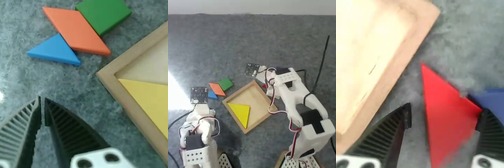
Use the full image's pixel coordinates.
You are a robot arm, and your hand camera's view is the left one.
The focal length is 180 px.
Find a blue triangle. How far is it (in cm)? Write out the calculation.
Pixel: (54, 50)
Edges: (53, 60), (58, 33)
Apparent size = sqrt((58 - 53)^2 + (60 - 33)^2) = 27 px
Physical size: about 2.2 cm
Distance from the camera = focal length * physical size / apparent size = 180 * 2.2 / 27 = 14.7 cm
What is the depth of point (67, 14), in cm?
14.6
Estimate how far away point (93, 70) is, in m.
0.142
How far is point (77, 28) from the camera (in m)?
0.143
